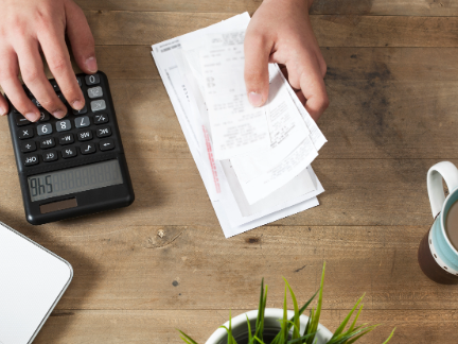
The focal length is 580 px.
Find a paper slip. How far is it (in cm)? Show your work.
Position in the image: (201, 136)
Opposite edges: (174, 38), (271, 221)
Apparent size = √((271 - 174)² + (221 - 38)²) = 207 px
Physical size ≈ 20.0 cm
Depth = focal length · physical size / apparent size = 580 · 20.0 / 207 = 56.0 cm
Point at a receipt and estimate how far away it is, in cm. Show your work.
Position in the image: (281, 147)
Opposite edges: (260, 200), (293, 90)
Apparent size = √((293 - 260)² + (200 - 90)²) = 115 px
Physical size ≈ 10.7 cm
Depth = focal length · physical size / apparent size = 580 · 10.7 / 115 = 54.0 cm
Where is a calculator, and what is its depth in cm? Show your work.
Position in the image: (71, 156)
Opposite edges: (58, 220), (87, 75)
Apparent size = √((87 - 58)² + (220 - 75)²) = 148 px
Physical size ≈ 13.8 cm
Depth = focal length · physical size / apparent size = 580 · 13.8 / 148 = 54.1 cm
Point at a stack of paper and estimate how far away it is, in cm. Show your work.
Position in the image: (240, 130)
Opposite edges: (189, 34), (286, 215)
Apparent size = √((286 - 189)² + (215 - 34)²) = 205 px
Physical size ≈ 19.7 cm
Depth = focal length · physical size / apparent size = 580 · 19.7 / 205 = 55.7 cm
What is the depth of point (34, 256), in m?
0.513
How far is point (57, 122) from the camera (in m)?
0.547
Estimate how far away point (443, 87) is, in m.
0.576
